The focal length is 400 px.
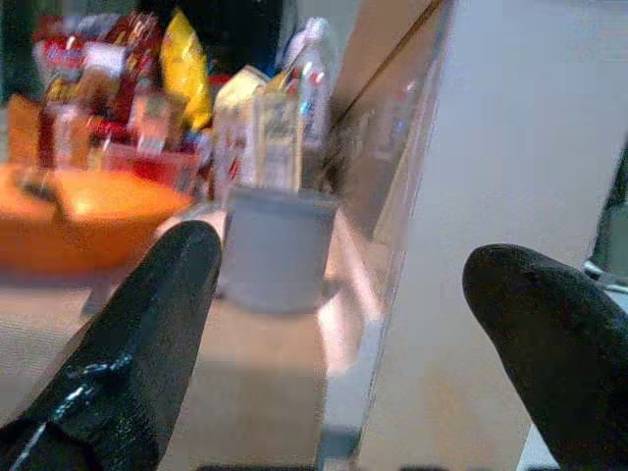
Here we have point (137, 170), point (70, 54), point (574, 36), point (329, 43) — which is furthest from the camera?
point (329, 43)

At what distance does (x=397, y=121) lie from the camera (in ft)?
0.867

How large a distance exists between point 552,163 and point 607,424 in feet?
0.514

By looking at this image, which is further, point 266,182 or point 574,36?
point 266,182

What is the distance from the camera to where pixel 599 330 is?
0.211 feet

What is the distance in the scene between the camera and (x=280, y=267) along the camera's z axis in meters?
0.274

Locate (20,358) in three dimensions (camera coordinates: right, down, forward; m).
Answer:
(-0.161, 0.070, 0.215)

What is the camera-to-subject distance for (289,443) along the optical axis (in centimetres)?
22.7

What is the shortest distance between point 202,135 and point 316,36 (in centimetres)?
23.5

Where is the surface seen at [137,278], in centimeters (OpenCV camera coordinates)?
(-3.2, 0.9, 7.2)

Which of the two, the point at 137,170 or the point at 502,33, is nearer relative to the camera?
the point at 502,33

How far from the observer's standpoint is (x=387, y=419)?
22.6 centimetres

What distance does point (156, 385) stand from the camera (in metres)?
0.064

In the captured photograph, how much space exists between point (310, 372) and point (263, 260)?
85 mm

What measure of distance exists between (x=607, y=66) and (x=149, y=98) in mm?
489

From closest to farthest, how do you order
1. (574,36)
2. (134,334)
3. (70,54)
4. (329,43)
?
(134,334), (574,36), (70,54), (329,43)

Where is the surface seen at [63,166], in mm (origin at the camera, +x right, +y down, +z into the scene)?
(-405, -103, 632)

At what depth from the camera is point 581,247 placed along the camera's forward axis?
0.650 ft

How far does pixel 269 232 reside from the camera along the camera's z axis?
268 mm

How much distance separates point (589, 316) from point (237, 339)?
0.199 meters

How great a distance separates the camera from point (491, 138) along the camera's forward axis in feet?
0.617

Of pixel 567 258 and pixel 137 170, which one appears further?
pixel 137 170

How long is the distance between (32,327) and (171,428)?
19.4 centimetres
